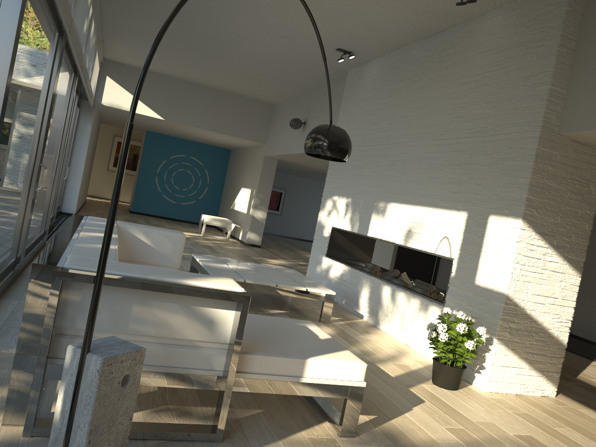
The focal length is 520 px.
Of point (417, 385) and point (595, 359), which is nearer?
point (417, 385)

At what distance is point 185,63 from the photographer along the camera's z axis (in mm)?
8812

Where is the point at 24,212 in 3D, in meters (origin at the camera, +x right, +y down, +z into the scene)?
(-2.27, -0.03, 4.29)

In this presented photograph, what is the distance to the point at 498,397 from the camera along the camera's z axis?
370 centimetres

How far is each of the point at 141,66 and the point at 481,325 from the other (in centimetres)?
819

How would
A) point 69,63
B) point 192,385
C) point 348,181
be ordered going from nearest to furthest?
point 192,385
point 69,63
point 348,181

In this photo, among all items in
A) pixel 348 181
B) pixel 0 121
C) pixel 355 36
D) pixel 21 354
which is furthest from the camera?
pixel 348 181

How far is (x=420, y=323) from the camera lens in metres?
4.62

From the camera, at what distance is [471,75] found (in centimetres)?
458

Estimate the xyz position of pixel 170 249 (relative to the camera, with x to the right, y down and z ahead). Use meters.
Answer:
(-1.01, 0.26, 4.10)

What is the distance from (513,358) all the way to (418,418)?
1246 mm

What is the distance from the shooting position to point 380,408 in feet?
9.85

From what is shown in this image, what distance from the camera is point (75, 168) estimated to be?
32.0ft

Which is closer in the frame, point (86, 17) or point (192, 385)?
point (192, 385)

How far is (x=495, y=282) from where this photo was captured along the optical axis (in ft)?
12.6

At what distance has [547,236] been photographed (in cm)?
382

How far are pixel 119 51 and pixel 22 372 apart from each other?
798 centimetres

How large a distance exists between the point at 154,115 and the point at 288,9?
5.49 metres

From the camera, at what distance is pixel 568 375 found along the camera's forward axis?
16.0 ft

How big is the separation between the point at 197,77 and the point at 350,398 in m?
8.29

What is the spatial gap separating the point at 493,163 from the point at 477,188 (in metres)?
0.24

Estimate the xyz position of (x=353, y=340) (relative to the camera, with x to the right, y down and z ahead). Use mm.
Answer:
(482, 1081, 4524)

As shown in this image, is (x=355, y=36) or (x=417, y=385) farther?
(x=355, y=36)
